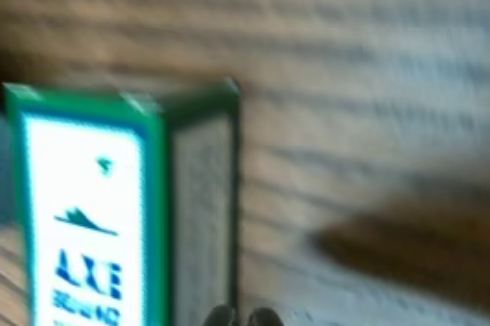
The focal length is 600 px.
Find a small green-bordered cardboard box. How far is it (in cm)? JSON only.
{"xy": [128, 142], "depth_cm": 9.0}
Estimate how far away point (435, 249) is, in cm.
9.8
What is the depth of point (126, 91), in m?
0.122
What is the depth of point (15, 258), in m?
0.149
